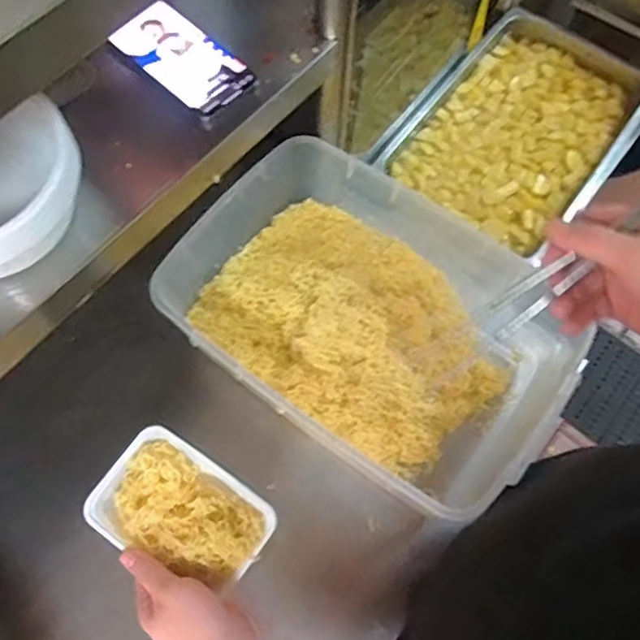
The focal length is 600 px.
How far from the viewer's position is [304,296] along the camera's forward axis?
0.750 metres

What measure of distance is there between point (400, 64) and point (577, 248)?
848 millimetres

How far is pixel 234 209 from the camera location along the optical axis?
0.727 meters

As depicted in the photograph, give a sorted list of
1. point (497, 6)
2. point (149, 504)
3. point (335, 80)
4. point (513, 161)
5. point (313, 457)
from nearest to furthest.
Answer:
point (149, 504), point (335, 80), point (313, 457), point (513, 161), point (497, 6)

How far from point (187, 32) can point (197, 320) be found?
1.054 feet

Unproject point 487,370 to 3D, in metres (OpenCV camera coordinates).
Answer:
(0.214, 0.065, 0.762)

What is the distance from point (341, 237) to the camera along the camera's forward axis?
2.567ft

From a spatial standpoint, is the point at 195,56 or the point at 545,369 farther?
the point at 545,369

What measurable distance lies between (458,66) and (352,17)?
62.2cm

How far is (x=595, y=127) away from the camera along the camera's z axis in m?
1.119

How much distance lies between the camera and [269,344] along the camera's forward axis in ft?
2.399

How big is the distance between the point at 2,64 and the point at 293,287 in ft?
1.255

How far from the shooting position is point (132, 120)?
0.601 meters

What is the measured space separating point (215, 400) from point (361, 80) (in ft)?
2.196

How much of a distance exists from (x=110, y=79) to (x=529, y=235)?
0.728 metres

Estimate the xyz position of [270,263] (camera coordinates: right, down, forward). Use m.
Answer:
(-0.064, -0.073, 0.776)

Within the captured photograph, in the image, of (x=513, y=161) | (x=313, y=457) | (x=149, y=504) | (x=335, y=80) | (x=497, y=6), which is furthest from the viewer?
(x=497, y=6)

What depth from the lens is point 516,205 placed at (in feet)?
3.403

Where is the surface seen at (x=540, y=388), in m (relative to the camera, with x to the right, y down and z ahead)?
(0.288, 0.090, 0.782)

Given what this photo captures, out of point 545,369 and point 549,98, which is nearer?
point 545,369

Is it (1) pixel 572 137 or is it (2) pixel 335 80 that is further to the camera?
(1) pixel 572 137

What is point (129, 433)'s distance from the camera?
0.787m

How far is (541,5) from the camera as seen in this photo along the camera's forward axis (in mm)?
1194
